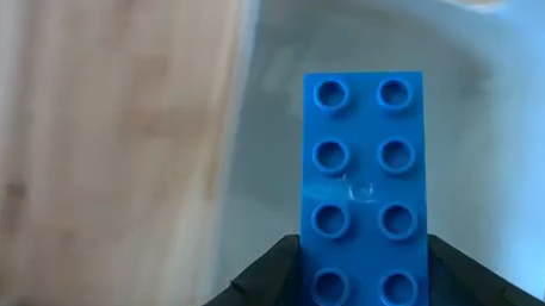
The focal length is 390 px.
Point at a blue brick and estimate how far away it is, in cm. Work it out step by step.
Pixel: (365, 192)
Endpoints: (301, 196), (425, 196)
Apparent size = 425 − 301 = 124 px
Real size ≈ 3.0 cm
Distance = focal length × real size / apparent size = 390 × 3.0 / 124 = 9.4 cm
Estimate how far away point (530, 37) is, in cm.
17.2
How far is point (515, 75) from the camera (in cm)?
19.2
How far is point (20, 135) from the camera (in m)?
0.182
